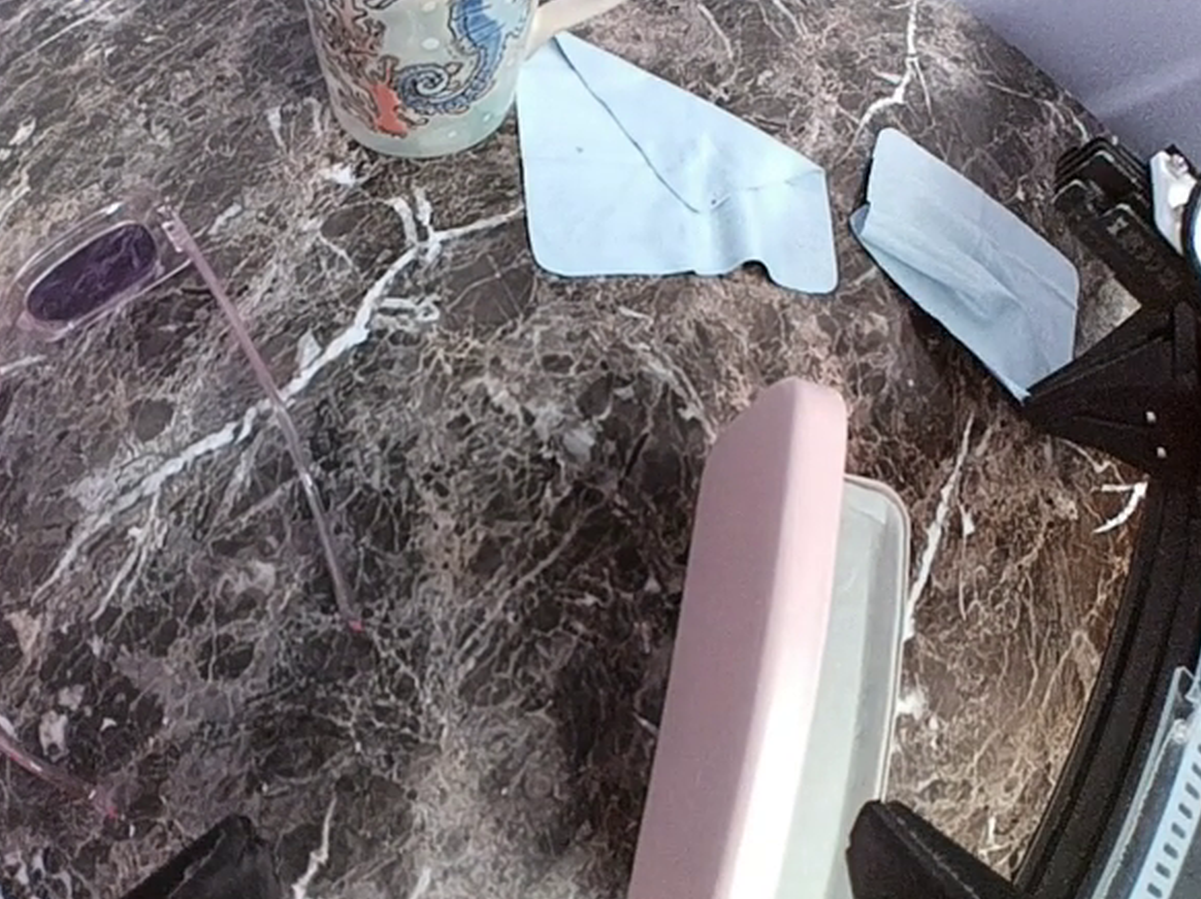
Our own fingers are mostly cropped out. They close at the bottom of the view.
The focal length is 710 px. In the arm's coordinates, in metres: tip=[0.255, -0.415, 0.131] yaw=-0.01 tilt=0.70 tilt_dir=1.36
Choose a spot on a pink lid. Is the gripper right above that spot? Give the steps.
Pink lid: pixel (754, 625)
Going straight down, the gripper lands at: (502, 764)
Gap right in the image: about 0.048 m
Gap up in the image: about 0.036 m
Image right, in the arm's axes = (cos(yaw), sin(yaw)) = (cos(-0.01), sin(-0.01)) = (1.000, -0.010)
Image up, in the arm's axes = (-sin(yaw), cos(yaw)) = (0.010, 1.000)
Move = gap right * image right + gap up * image up = 0.048 * (1.000, -0.010) + 0.036 * (0.010, 1.000) = (0.048, 0.036) m
Target = tip + move = (0.255, -0.415) + (0.048, 0.036) = (0.303, -0.379) m
Distance to move = sqrt(0.048^2 + 0.036^2) = 0.060 m
Lined up (within 0.02 m)? 0.060 >= 0.02, so no
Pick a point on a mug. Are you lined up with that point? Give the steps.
Mug: pixel (417, 58)
Going straight down, the gripper lands at: (502, 764)
Gap right in the image: about -0.033 m
Gap up in the image: about 0.210 m
Image right, in the arm's axes = (cos(yaw), sin(yaw)) = (cos(-0.01), sin(-0.01)) = (1.000, -0.010)
Image up, in the arm's axes = (-sin(yaw), cos(yaw)) = (0.010, 1.000)
Move = gap right * image right + gap up * image up = -0.033 * (1.000, -0.010) + 0.210 * (0.010, 1.000) = (-0.031, 0.210) m
Target = tip + move = (0.255, -0.415) + (-0.031, 0.210) = (0.224, -0.205) m
Distance to move = sqrt((-0.031)^2 + 0.210^2) = 0.212 m
Lined up (within 0.02 m)? 0.212 >= 0.02, so no
